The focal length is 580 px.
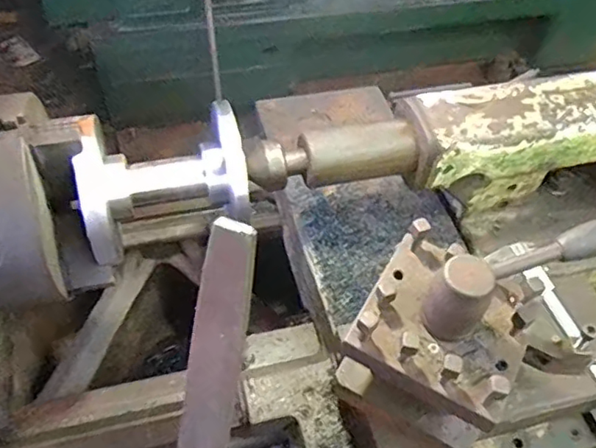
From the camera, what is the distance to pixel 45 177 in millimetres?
586

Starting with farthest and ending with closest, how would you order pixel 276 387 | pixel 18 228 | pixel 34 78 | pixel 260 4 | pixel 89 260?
1. pixel 34 78
2. pixel 260 4
3. pixel 276 387
4. pixel 89 260
5. pixel 18 228

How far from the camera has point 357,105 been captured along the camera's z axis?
0.993 metres

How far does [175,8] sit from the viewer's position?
2.006 metres

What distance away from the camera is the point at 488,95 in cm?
72.2

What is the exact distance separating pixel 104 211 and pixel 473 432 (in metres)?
0.434

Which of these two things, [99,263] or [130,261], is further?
[130,261]

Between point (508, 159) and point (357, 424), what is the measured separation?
0.371 meters

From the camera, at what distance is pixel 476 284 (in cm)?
46.2

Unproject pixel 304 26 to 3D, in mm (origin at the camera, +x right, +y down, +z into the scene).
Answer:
(27, -764, 2254)

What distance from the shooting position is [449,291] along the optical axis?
0.462 meters

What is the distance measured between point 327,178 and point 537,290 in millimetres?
280

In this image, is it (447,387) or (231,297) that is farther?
(447,387)

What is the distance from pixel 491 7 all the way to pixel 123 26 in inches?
57.80

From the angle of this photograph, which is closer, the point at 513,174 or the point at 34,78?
the point at 513,174

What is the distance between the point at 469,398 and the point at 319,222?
389 mm

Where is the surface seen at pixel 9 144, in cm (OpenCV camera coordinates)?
(-27.0, -7.4, 54.5)

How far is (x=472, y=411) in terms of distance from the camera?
0.468m

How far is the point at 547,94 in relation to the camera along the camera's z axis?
0.730 metres

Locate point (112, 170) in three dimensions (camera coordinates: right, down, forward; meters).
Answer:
(-0.203, -0.058, 0.639)

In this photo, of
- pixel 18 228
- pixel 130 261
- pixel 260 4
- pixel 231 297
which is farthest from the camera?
pixel 260 4

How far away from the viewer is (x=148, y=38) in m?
2.129

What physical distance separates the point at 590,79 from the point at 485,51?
75.37 inches
